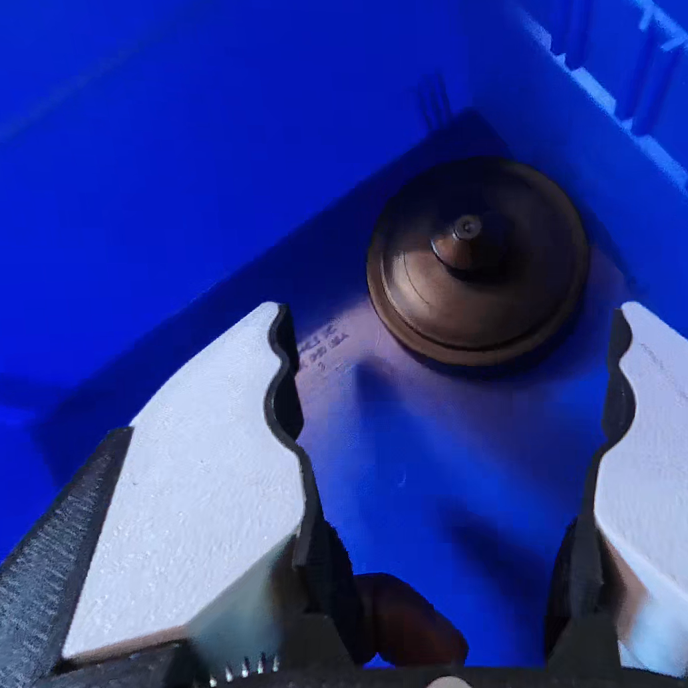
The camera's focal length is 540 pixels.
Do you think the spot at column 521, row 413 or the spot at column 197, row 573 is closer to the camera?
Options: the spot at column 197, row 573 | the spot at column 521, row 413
the spot at column 197, row 573
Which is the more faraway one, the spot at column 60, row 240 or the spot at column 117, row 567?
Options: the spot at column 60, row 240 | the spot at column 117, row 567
the spot at column 60, row 240
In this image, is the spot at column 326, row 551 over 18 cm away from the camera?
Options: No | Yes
No
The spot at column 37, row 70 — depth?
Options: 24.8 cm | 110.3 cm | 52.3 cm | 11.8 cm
11.8 cm
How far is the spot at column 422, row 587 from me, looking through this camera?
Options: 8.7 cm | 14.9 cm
14.9 cm
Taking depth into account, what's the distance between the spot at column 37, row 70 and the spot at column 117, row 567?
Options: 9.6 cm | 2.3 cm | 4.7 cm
9.6 cm
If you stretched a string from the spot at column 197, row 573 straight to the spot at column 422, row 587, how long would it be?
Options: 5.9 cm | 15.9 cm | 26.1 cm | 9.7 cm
9.7 cm
